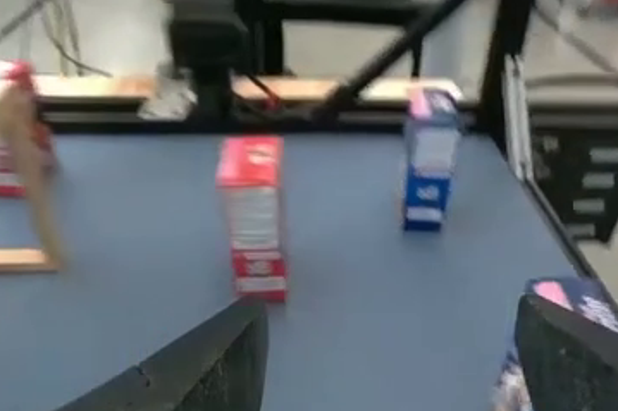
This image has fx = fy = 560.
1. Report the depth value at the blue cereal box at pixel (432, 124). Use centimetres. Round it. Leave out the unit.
49
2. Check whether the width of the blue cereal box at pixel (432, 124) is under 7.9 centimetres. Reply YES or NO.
YES
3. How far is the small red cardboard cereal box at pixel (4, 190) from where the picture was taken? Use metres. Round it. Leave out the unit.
0.56
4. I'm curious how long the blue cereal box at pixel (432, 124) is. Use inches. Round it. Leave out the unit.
5
